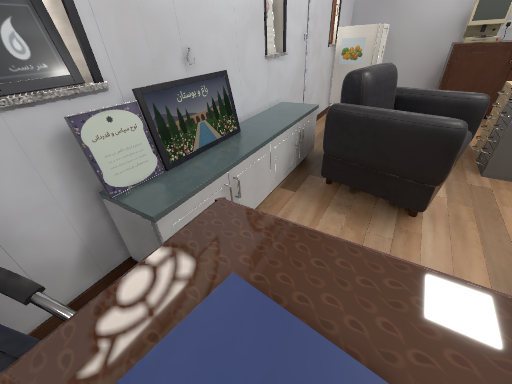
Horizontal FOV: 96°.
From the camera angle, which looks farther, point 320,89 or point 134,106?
point 320,89

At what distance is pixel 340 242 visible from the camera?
34.7cm

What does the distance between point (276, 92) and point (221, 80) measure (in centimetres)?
90.5

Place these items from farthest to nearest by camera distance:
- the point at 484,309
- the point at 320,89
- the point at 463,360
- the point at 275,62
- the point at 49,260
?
the point at 320,89
the point at 275,62
the point at 49,260
the point at 484,309
the point at 463,360

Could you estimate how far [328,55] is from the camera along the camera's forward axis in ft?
10.11

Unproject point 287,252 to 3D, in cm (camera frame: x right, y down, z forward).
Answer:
(4.6, 8.8, 33.7)

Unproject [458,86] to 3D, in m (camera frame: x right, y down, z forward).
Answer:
(2.564, -1.336, 2.938)

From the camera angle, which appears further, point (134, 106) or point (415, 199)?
point (415, 199)

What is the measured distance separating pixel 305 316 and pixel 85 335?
24.3 cm

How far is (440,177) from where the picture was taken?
49.78 inches

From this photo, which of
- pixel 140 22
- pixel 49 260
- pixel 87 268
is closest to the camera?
pixel 49 260

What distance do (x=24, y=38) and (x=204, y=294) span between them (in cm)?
106.6

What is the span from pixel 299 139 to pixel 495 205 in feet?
4.57

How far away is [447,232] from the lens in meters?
1.38

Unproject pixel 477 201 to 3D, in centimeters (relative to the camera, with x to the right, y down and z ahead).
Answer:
(153.8, 6.6, 161.1)

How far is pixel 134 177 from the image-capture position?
1020 millimetres

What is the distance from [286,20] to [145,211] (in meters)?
2.01

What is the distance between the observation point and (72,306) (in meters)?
1.05

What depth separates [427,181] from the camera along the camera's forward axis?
4.300 feet

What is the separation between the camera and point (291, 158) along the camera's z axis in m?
1.87

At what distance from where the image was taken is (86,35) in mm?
850

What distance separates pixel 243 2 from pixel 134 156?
1.26 meters

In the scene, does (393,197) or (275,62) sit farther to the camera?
(275,62)
